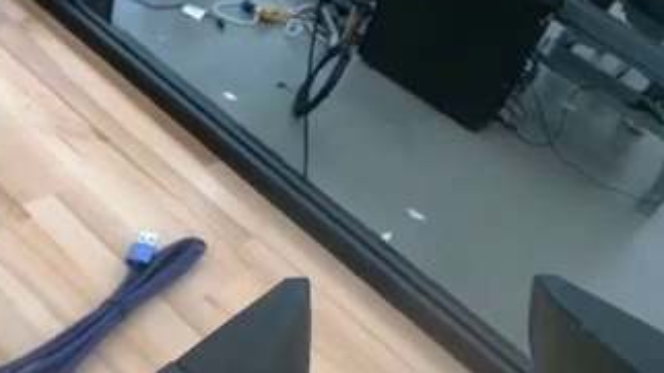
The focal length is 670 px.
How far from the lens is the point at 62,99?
1.783 ft

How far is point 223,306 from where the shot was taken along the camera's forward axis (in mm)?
436

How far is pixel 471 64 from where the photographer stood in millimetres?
2550

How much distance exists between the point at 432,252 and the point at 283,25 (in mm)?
1323

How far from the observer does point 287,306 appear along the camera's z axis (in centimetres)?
9.0

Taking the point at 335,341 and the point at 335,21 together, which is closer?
the point at 335,341

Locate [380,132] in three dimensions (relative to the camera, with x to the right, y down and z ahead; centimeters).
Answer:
(17.7, -19.2, 241.5)

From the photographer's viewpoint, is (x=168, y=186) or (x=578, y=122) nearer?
(x=168, y=186)

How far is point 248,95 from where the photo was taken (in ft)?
7.607

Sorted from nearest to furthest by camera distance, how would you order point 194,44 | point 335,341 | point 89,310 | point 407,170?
point 89,310
point 335,341
point 407,170
point 194,44

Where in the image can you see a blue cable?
(91,328)

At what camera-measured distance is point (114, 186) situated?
48.6cm

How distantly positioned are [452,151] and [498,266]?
0.584 metres

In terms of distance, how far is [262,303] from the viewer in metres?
0.092

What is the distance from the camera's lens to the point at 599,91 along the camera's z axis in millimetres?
2850

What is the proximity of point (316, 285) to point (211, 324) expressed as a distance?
0.087 metres

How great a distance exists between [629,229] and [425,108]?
0.909 metres

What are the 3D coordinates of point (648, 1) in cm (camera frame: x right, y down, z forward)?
(162.0, -94.9, 335.0)
